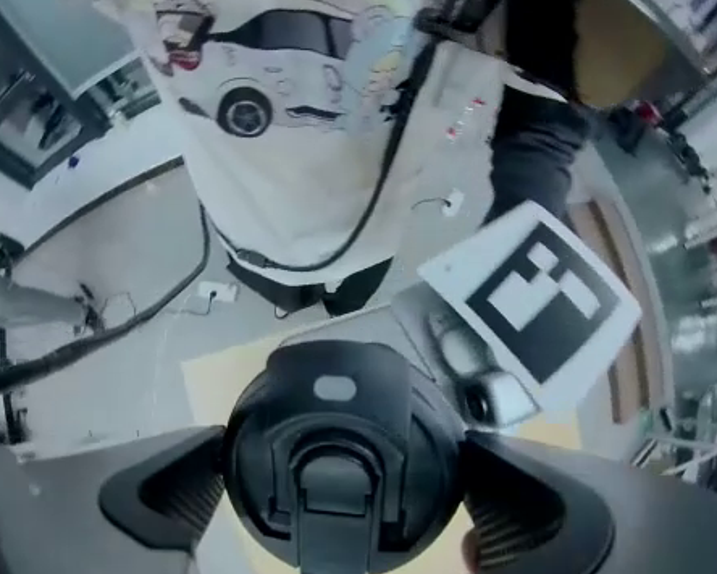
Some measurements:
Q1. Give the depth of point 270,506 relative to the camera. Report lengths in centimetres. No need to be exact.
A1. 5 cm

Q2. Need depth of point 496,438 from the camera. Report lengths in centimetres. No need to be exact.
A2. 6 cm

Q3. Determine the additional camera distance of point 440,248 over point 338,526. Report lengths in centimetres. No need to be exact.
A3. 127 cm

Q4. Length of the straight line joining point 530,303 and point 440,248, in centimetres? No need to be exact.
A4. 127 cm

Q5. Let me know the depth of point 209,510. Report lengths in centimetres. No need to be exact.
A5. 5 cm

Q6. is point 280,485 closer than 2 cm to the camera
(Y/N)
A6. N

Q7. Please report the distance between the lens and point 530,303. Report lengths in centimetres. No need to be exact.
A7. 12 cm

